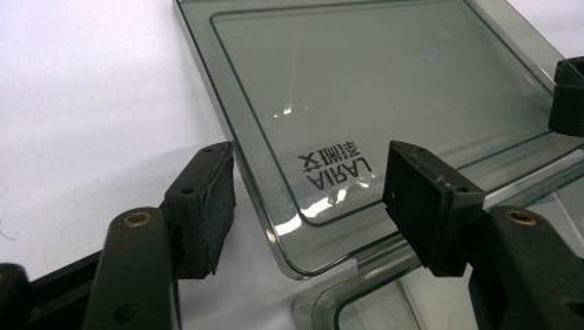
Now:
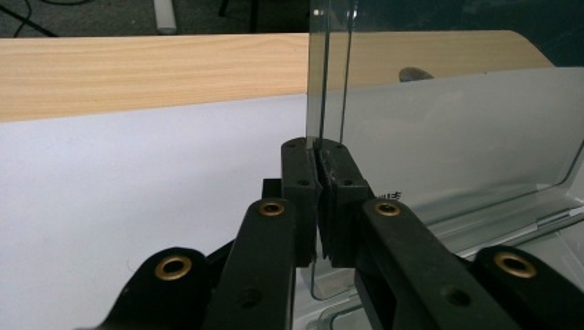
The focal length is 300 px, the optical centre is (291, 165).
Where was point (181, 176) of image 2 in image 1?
[92, 87]
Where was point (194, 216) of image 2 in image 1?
[117, 148]
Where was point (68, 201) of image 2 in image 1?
out of view
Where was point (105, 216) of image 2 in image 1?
out of view
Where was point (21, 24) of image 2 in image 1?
out of view
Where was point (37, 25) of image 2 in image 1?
out of view
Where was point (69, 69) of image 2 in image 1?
out of view
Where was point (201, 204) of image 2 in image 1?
[127, 129]
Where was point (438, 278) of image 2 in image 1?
on the gripper
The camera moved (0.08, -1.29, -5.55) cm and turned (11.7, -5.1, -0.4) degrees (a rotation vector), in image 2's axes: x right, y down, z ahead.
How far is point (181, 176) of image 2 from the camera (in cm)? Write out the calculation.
Same point in image 1: (92, 87)
Lens distortion: small
Without the rotation = (92, 87) rotated by (-11.7, 5.1, 0.4) degrees = (134, 151)
Disparity in x = 134 - 181 = -47 px
Pixels from centre = 134 - 291 = -157 px
Depth = (focal length * move right - pixels from centre * move ahead) / disparity = (300 * 0.08 - (-157) * (-5.55)) / (-47) = (24 - 871.35) / (-47) = -847.35 / (-47) = 18.0 cm
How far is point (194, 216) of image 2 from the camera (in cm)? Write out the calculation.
Same point in image 1: (117, 148)
Lens distortion: small
Without the rotation = (117, 148) rotated by (-11.7, 5.1, 0.4) degrees = (150, 208)
Disparity in x = 150 - 194 = -44 px
Pixels from centre = 150 - 291 = -141 px
Depth = (focal length * move right - pixels from centre * move ahead) / disparity = (300 * 0.08 - (-141) * (-5.55)) / (-44) = (24 - 782.55) / (-44) = -758.55 / (-44) = 17.2 cm
